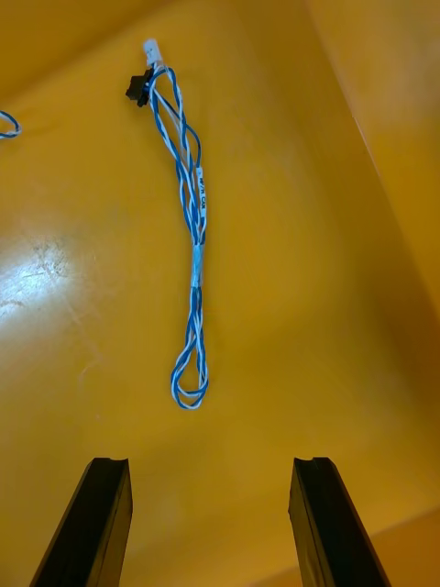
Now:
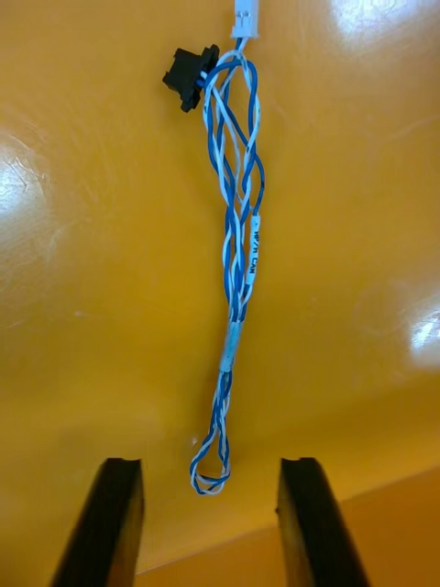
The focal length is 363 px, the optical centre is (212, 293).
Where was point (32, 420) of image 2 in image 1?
[66, 492]
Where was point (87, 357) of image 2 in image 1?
[104, 445]
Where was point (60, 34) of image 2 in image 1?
[93, 263]
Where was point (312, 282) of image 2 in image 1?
[250, 393]
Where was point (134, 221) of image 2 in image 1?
[133, 358]
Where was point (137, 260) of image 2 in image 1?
[136, 381]
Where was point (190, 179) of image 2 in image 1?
[166, 333]
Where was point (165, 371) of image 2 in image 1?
[156, 455]
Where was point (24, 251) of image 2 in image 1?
[67, 378]
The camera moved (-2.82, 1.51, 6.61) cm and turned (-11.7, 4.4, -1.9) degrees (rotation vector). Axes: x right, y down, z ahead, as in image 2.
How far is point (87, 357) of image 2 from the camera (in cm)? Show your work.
Match in image 1: (104, 445)
Lens distortion: small
With the camera's turn undone = (104, 445) rotated by (11.7, -4.4, 1.9) degrees = (77, 362)
Disparity in x = 77 − 87 = -10 px
Pixels from centre = 77 − 212 = -135 px
Depth = (focal length × move right − pixels from centre × move ahead) / disparity = (363 × (-2.82) − (-135) × 6.61) / (-10) = (-1023.66 − (-892.35)) / (-10) = -131.31 / (-10) = 13.1 cm
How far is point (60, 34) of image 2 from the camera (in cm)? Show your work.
Match in image 1: (93, 263)
Lens distortion: small
With the camera's turn undone = (93, 263) rotated by (11.7, -4.4, 1.9) degrees = (58, 179)
Disparity in y = 179 − 34 = 145 px
Pixels from centre = 179 − 293 = -114 px
Depth = (focal length × move down − pixels from centre × move ahead) / disparity = (363 × 1.51 − (-114) × 6.61) / 145 = (548.13 − (-753.54)) / 145 = 1301.67 / 145 = 9.0 cm
